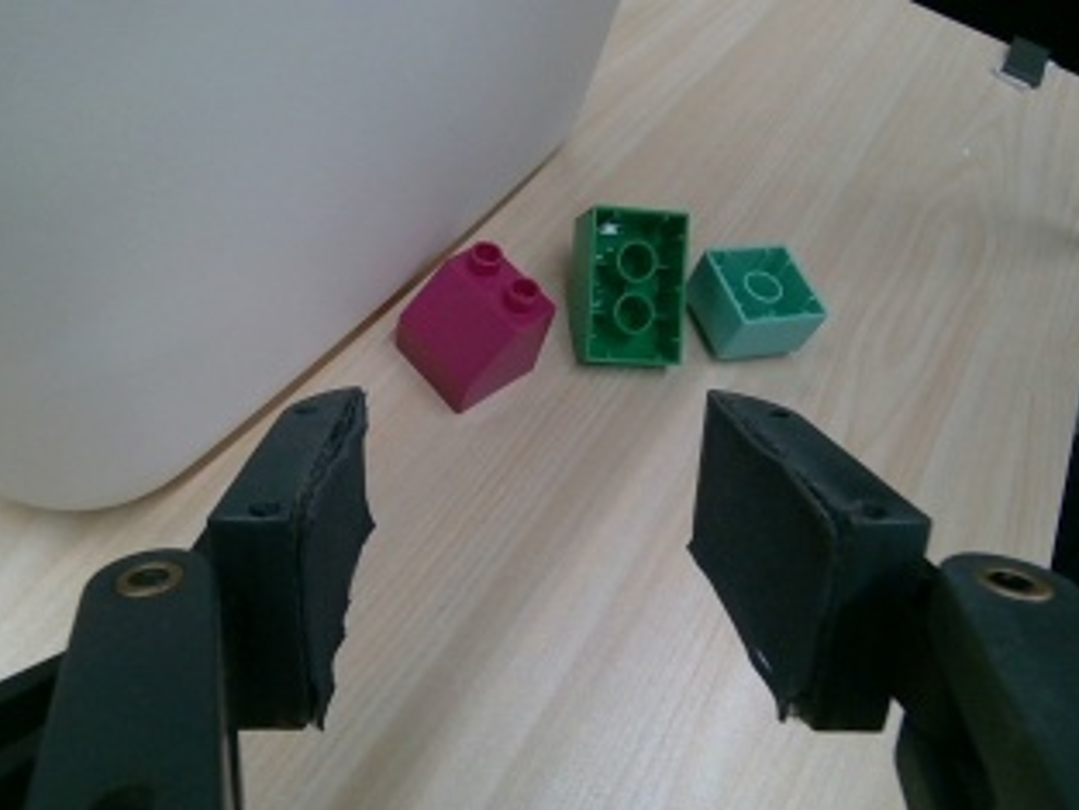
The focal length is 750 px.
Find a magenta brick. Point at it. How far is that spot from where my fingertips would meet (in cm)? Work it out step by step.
Where the fingertips would meet: at (535, 464), depth ≈ 11.4 cm
Magenta brick: at (477, 325), depth ≈ 21.0 cm
Ahead = object depth − fingertip depth = 21.0 − 11.4 = 9.6 cm
Right of the fingertips ≈ -0.8 cm
Down from the fingertips ≈ -3.2 cm
Straight-line distance = √(ahead² + right² + down²) = √(9.6² + (-0.8)² + (-3.2)²) = 10.2 cm
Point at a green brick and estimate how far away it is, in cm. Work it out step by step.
Position in the image: (632, 284)
Edge pixels: (622, 367), (632, 209)
Size in pixels = √((632 − 622)² + (367 − 209)²) = 158 px
Real size ≈ 5.0 cm
Distance = focal length × real size ÷ size in pixels = 750 × 5.0 ÷ 158 = 23.7 cm
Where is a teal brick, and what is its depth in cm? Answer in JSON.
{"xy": [756, 301], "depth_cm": 23.9}
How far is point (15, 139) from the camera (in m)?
0.099
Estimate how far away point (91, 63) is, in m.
0.099
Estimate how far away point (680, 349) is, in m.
0.235
